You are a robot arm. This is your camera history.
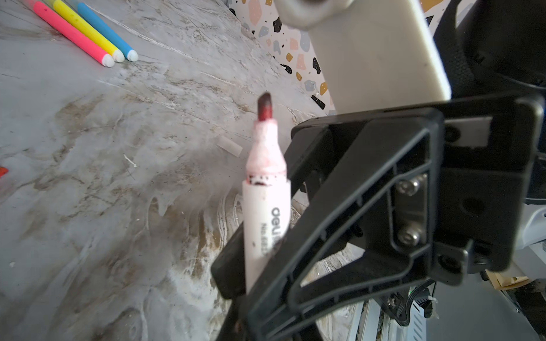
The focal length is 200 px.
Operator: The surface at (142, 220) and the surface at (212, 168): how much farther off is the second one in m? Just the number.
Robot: 0.076
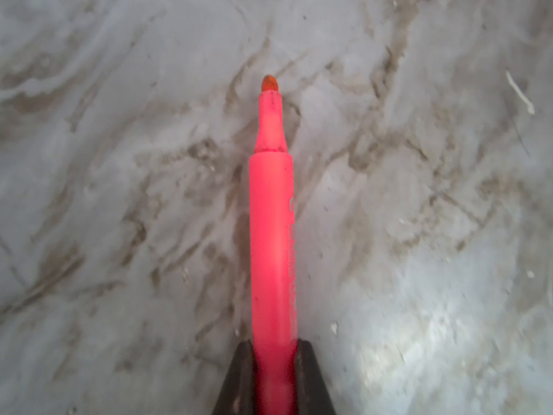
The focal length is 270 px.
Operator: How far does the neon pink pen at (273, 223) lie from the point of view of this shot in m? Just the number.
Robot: 0.087
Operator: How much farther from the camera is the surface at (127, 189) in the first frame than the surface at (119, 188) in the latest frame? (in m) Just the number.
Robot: 0.094
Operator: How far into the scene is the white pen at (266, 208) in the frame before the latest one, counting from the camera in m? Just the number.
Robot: 0.060
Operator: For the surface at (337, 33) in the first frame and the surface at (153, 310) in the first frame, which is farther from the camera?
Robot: surface at (153, 310) in the first frame
